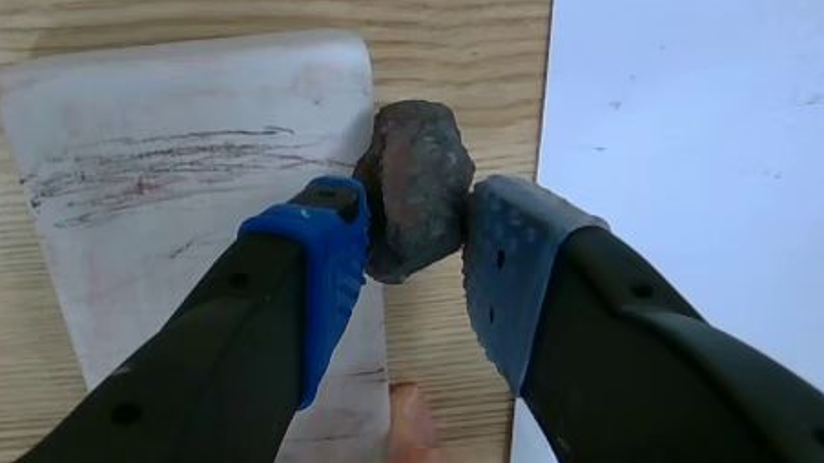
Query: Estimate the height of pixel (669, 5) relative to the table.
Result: 0.0 cm
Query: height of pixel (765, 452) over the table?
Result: 7.8 cm
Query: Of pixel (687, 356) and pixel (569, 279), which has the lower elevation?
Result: Pixel (569, 279)
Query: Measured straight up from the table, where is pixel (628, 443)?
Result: 6.0 cm
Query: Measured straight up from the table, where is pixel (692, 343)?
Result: 6.1 cm
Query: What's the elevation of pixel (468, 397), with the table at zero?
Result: 0.0 cm
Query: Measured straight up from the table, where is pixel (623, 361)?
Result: 5.4 cm
